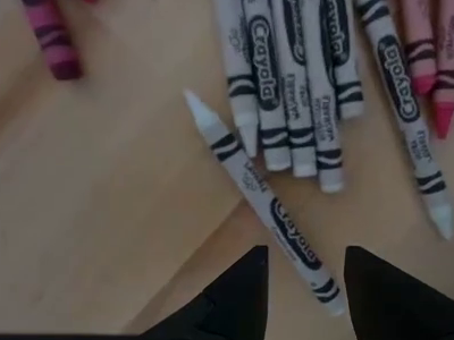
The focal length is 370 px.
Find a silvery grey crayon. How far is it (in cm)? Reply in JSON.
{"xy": [221, 141], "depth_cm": 11.8}
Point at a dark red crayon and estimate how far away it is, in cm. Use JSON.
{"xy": [55, 48], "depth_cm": 10.7}
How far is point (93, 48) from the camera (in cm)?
11.4
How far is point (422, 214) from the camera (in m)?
0.14
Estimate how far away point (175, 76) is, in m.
0.12
